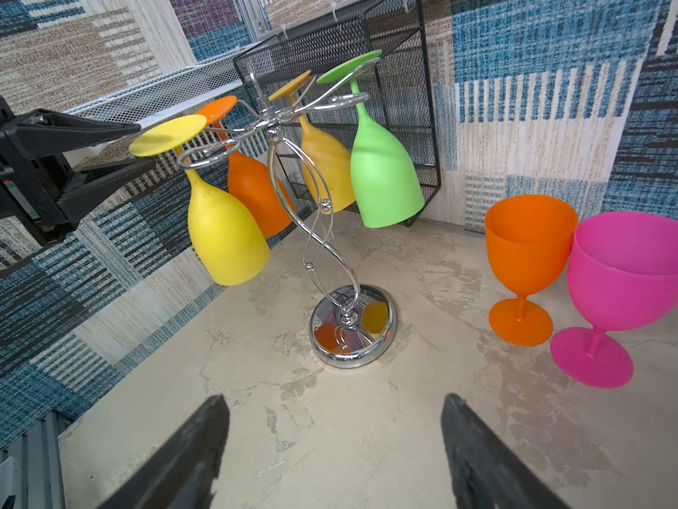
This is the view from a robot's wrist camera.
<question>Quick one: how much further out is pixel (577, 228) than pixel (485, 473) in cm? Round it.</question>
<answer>21 centimeters.</answer>
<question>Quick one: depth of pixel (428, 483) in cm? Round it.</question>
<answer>31 centimeters.</answer>
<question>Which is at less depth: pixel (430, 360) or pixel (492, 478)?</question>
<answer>Pixel (492, 478).</answer>
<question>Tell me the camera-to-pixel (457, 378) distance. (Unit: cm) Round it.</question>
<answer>38 centimeters.</answer>
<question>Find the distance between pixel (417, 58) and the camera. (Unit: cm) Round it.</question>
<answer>45 centimeters.</answer>
